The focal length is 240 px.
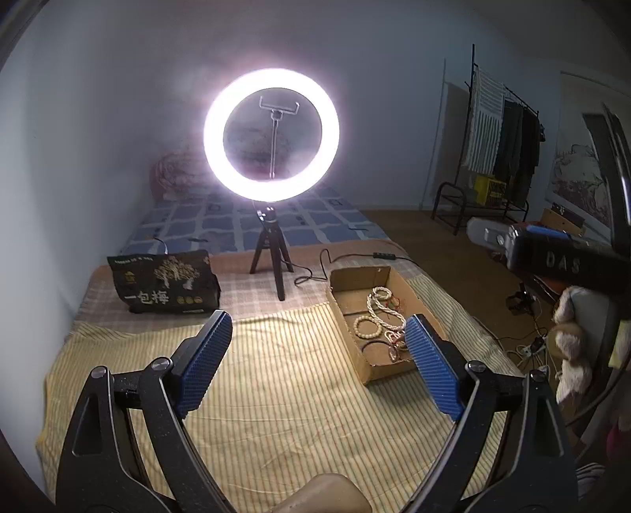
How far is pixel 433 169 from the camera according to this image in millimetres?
2076

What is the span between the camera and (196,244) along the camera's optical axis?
2.393ft

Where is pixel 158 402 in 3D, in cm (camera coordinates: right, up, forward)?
(-4.9, -4.8, 5.3)

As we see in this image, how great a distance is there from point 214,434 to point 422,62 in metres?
2.49

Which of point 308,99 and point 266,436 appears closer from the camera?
point 266,436

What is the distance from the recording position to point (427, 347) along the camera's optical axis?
0.309ft

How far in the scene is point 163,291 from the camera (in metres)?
0.42

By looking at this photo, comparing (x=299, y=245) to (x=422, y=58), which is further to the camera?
(x=422, y=58)

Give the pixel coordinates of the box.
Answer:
(389, 371)

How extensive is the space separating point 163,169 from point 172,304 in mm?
858

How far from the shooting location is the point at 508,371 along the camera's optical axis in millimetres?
351

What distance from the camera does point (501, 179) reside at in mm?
1836

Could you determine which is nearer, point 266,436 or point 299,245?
point 266,436

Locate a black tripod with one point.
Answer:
(272,252)

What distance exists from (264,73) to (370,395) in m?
0.56

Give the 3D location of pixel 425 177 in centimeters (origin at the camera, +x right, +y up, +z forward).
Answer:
(105.4, 68.7, 210.3)

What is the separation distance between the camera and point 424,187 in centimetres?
215.4

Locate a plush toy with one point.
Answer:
(571,336)

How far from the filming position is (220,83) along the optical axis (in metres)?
1.22

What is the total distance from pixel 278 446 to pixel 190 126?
168.0 centimetres

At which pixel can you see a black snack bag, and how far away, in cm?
[163,282], 42.1 cm
